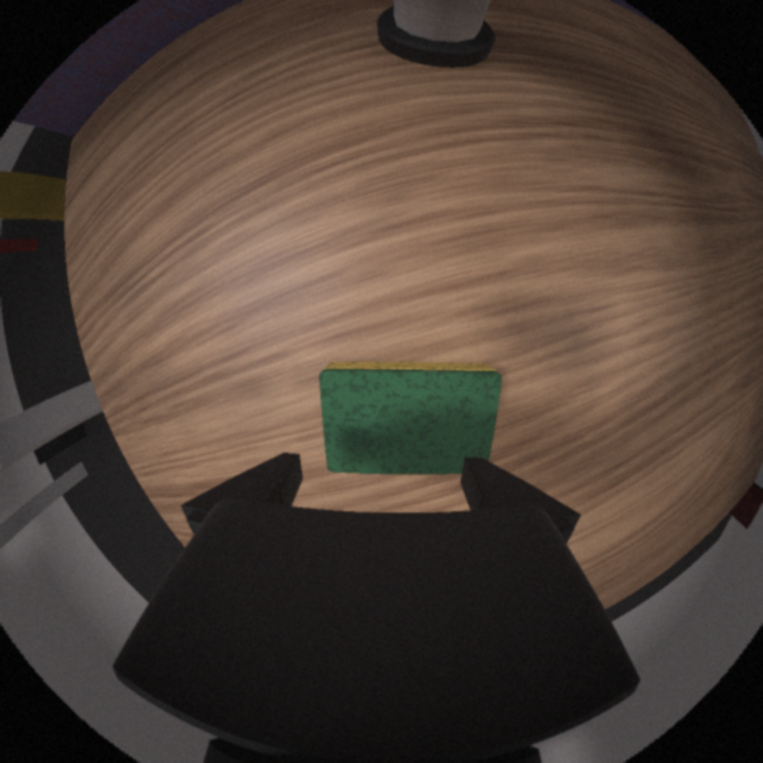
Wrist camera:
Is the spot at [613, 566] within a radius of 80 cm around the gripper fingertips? Yes.
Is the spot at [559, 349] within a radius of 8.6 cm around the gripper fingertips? No.
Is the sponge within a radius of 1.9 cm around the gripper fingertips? No.
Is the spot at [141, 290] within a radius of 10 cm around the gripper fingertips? No.
